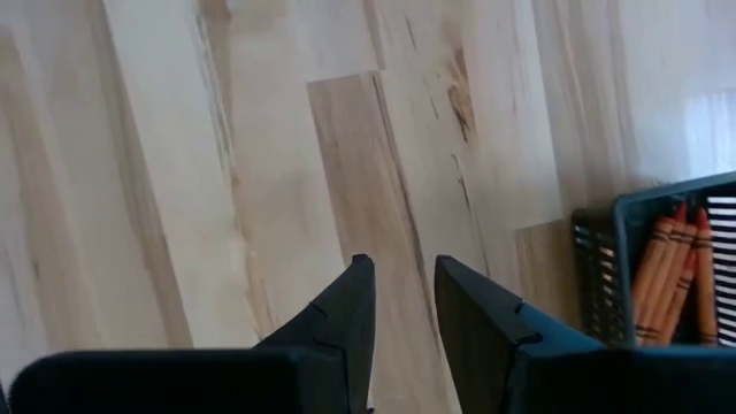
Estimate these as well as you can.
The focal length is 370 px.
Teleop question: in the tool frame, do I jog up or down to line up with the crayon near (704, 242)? Down
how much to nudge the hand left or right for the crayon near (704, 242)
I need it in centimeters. Right: 18.8 centimeters
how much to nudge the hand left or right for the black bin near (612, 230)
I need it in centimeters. Right: 10.0 centimeters
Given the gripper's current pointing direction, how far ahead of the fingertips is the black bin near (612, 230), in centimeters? 6.3 centimeters
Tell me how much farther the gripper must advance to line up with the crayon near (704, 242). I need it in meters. 0.106 meters
